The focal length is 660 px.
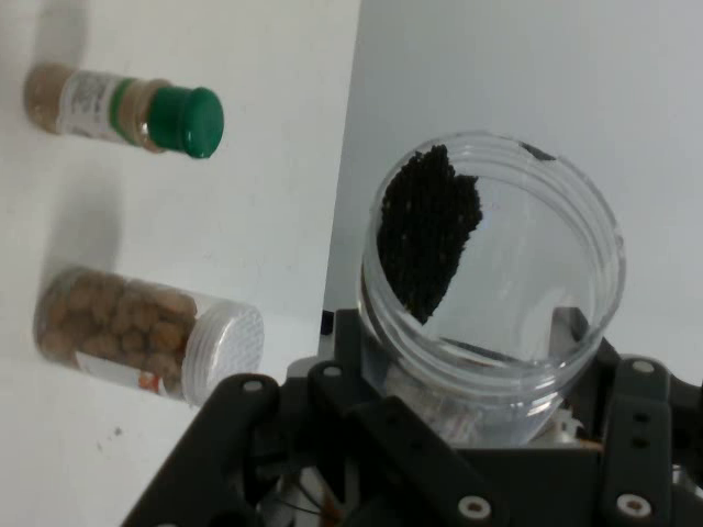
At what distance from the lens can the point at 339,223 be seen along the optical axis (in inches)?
46.16

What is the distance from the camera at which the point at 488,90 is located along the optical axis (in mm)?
1026

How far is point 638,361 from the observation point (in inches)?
6.03

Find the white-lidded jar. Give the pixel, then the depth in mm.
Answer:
[154,340], 372 mm

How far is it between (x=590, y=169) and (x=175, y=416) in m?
0.726

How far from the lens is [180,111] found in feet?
1.071

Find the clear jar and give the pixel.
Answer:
[494, 276]

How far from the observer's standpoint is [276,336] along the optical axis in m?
0.729

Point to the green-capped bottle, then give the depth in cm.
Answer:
(132, 109), 33.4 cm

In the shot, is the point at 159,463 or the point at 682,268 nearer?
the point at 159,463

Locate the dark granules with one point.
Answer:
(426, 231)

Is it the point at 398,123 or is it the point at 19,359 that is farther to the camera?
the point at 398,123

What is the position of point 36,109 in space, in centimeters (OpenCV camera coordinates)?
(-16.7, -8.1, 35.5)

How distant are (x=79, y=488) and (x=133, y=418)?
0.062m

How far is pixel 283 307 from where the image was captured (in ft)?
2.418

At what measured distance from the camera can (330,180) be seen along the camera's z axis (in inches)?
31.24

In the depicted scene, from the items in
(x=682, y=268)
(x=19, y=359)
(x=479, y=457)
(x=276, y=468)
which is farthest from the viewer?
(x=682, y=268)

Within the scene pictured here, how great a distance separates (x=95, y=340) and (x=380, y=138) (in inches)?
31.23

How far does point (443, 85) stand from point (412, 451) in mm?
1003

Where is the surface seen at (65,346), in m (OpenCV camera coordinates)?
(-0.166, 0.049, 0.389)

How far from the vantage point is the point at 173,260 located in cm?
51.4
